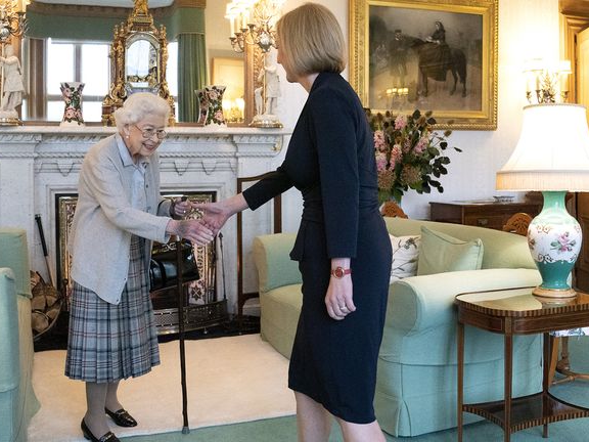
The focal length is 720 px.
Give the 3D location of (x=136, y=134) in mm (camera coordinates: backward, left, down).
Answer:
(-2793, 617, -337)

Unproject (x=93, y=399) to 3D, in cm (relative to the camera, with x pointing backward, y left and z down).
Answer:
(-293, 82, 73)

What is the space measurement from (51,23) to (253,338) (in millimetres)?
2760

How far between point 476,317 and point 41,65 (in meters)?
3.88

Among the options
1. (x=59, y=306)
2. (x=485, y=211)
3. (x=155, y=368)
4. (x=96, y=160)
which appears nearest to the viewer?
(x=96, y=160)

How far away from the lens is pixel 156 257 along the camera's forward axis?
349 cm

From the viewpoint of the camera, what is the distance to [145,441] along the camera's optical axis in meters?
3.04

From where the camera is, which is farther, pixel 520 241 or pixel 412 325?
pixel 520 241

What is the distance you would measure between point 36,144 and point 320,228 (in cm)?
371

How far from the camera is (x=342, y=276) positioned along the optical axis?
74.4 inches

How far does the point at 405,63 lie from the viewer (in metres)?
6.26

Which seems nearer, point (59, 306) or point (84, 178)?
point (84, 178)

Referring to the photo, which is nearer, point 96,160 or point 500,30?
point 96,160

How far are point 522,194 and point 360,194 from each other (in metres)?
5.11

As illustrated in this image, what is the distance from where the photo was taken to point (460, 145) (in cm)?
651

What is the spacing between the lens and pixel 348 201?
184 cm

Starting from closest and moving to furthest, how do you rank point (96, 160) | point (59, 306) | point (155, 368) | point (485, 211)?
point (96, 160) < point (155, 368) < point (59, 306) < point (485, 211)

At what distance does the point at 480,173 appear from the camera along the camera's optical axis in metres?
6.58

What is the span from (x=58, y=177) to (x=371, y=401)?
12.6 feet

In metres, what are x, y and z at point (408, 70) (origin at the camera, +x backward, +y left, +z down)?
(-6.27, -0.99, -1.31)

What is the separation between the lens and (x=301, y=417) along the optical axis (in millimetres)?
2134

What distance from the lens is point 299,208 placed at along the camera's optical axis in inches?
236

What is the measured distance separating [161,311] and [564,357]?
2661 millimetres
